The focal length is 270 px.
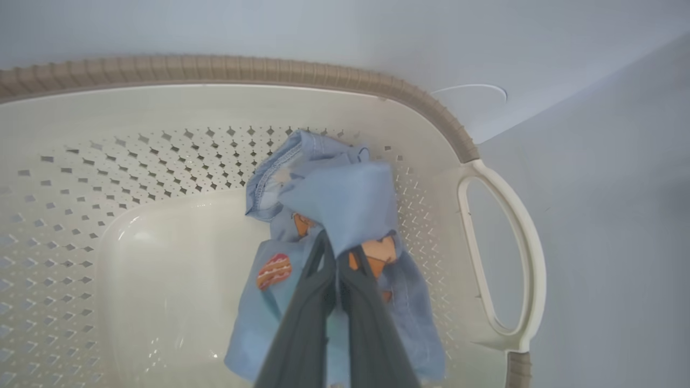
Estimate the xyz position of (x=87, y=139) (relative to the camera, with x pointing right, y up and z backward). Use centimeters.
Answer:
(-13.8, 2.5, -13.4)

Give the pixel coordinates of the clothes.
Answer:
(345, 200)

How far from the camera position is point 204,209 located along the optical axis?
0.24 meters

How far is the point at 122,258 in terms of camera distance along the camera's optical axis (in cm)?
21.5

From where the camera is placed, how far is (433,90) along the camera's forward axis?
18.4cm

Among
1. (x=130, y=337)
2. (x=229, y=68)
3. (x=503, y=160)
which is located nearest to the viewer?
(x=229, y=68)

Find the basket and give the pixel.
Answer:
[420,102]

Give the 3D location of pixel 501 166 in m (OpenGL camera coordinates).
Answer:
(0.209, 0.028, -0.352)

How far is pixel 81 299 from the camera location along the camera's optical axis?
0.20 meters

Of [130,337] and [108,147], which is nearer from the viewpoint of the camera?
[108,147]

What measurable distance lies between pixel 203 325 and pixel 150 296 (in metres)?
0.05

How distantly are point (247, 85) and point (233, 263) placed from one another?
17.6cm

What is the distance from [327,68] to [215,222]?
185 millimetres

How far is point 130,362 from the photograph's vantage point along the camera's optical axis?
0.20 metres

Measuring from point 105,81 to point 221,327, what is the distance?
0.681ft

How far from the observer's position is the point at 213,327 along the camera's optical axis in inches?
8.90

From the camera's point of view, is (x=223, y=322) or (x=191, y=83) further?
(x=223, y=322)

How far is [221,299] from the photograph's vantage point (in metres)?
0.23

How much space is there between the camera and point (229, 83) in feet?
0.42
